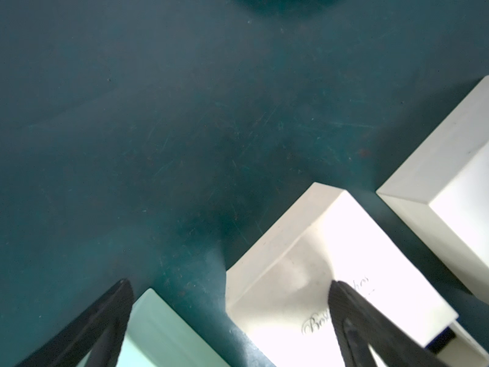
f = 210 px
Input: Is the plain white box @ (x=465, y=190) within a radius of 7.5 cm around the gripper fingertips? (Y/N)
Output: N
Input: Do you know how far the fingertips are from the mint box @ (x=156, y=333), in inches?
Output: 1.9
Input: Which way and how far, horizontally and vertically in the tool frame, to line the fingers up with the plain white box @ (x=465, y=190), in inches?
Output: right by 4.0 and up by 1.7
